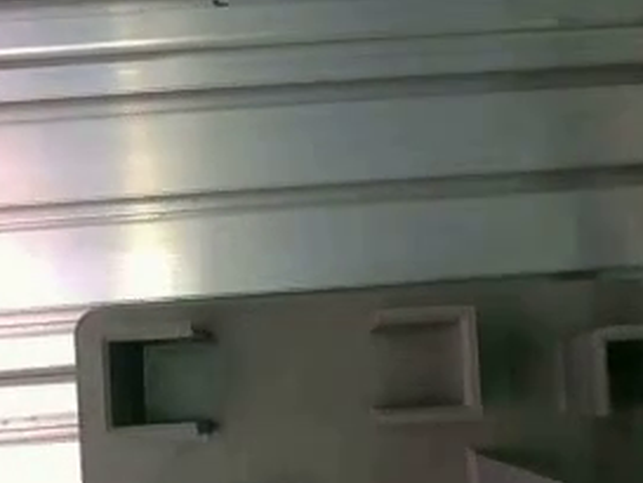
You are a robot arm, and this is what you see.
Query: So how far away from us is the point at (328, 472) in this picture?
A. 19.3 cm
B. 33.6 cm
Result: B.
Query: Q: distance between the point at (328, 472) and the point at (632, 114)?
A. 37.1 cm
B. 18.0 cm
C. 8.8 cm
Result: B.
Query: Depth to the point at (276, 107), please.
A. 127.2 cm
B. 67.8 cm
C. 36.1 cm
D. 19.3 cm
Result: C.
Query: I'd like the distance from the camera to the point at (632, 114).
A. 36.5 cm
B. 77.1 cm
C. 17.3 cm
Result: A.
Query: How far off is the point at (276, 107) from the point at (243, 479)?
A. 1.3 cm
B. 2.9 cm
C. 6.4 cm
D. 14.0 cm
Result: D.
